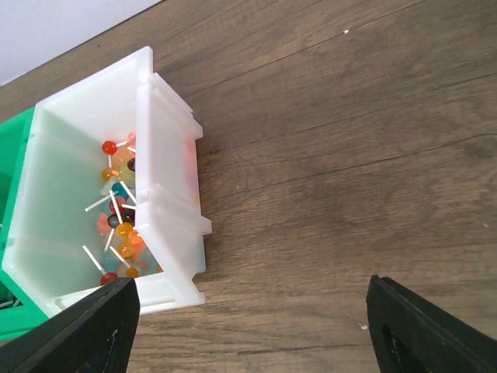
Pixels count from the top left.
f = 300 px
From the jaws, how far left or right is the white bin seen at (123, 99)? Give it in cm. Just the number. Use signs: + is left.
+10.9
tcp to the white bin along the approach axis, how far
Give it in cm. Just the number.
18.9
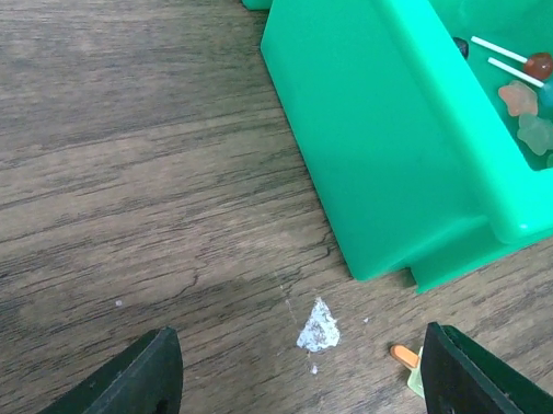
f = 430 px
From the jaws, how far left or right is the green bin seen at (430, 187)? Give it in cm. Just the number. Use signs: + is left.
-2.9
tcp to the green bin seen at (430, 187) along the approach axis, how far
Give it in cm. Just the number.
1.7
